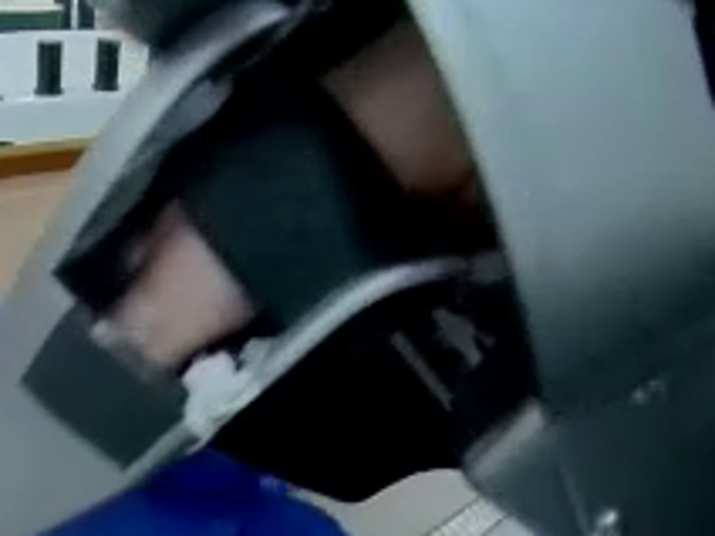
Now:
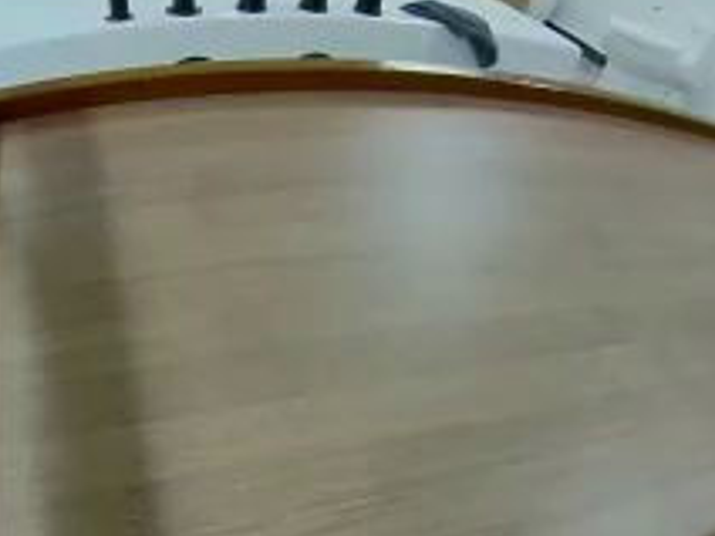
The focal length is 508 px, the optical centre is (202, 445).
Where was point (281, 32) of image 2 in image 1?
[77, 113]
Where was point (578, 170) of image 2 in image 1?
hidden
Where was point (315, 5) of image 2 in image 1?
[107, 85]
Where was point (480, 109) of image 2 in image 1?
hidden
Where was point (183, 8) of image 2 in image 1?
out of view
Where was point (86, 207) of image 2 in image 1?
out of view
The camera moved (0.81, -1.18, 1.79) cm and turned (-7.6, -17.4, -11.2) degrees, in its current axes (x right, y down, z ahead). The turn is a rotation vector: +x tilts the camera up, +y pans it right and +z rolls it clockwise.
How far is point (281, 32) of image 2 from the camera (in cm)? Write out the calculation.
Match in image 1: (77, 113)
Lens distortion: too large to triangulate
Estimated depth ≈ 64.4 cm
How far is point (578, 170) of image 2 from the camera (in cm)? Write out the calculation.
Match in image 1: hidden, so can't triangulate
Estimated depth ≈ 23.4 cm
